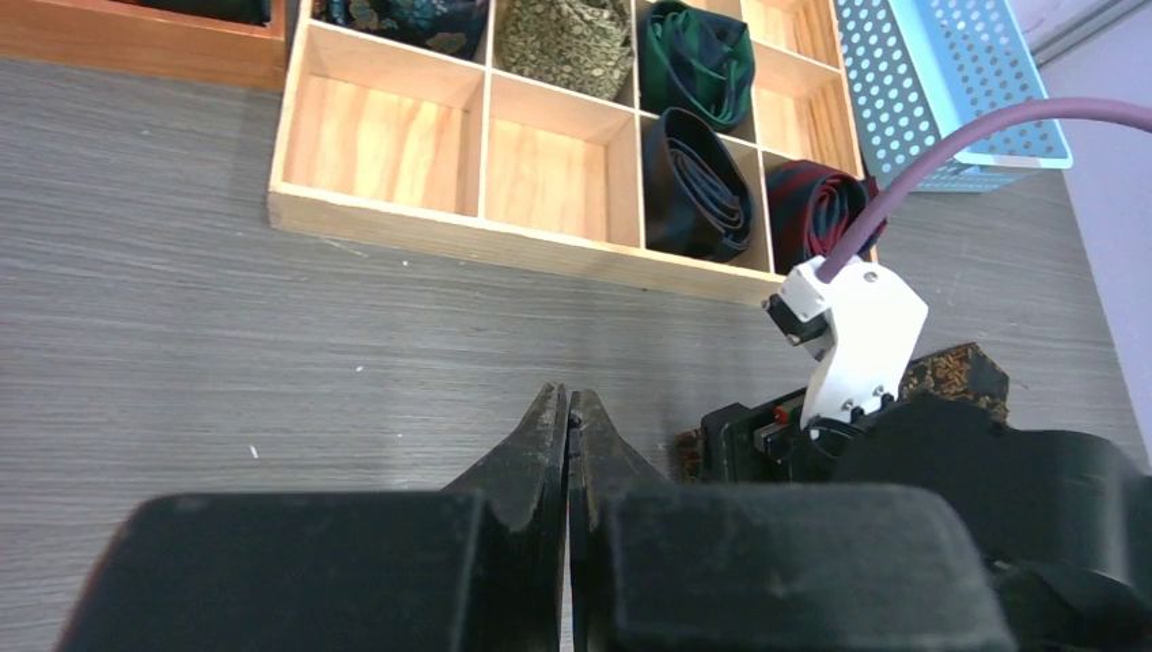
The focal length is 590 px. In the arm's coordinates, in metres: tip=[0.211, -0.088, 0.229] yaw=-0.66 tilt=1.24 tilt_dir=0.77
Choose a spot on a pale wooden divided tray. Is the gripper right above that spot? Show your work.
Pale wooden divided tray: pixel (454, 159)
Where the gripper would land: (421, 476)
Error right in the image ≈ 0.001 m
Error up in the image ≈ 0.208 m
Image right, in the arm's axes = (cos(yaw), sin(yaw)) = (cos(-0.66), sin(-0.66)) = (0.790, -0.613)
Image up, in the arm's axes = (-sin(yaw), cos(yaw)) = (0.613, 0.790)
Move = error right × image right + error up × image up = 0.001 × (0.790, -0.613) + 0.208 × (0.613, 0.790) = (0.128, 0.164) m
New position = tip + move = (0.211, -0.088) + (0.128, 0.164) = (0.339, 0.076) m
Distance to move = √(0.128² + 0.164²) = 0.208 m
Lined up (within 0.02 m)? 0.208 ≥ 0.02, so no
